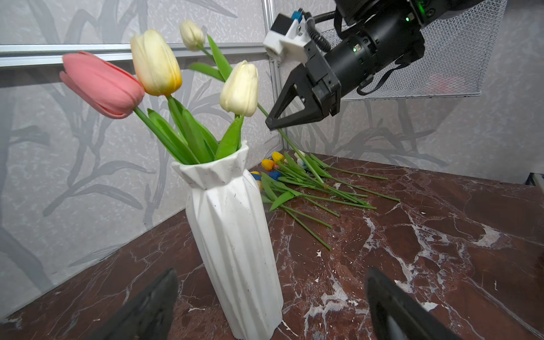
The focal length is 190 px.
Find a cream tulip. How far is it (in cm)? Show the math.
Location: (157, 70)
Edge pixels: (136, 73), (173, 55)
Apparent span = √((173 − 136)² + (73 − 55)²) = 41 px
Actual span ≈ 3.3 cm
Distance = focal length × actual span / apparent span = 190 × 3.3 / 41 = 15.3 cm
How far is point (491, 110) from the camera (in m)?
0.462
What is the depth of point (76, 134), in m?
0.406
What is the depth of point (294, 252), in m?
0.368
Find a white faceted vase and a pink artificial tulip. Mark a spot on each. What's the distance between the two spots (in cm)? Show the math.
White faceted vase: at (225, 210), depth ≈ 17.2 cm
Pink artificial tulip: at (106, 86), depth ≈ 12.9 cm
Offset in the image plane ≈ 11.2 cm
Depth offset = 17.2 − 12.9 = 4.3 cm
Total distance = √(offset in the image plane² + depth offset²) = √(11.2² + 4.3²) = 12.0 cm
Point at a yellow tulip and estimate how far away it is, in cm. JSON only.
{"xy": [276, 156], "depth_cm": 64.5}
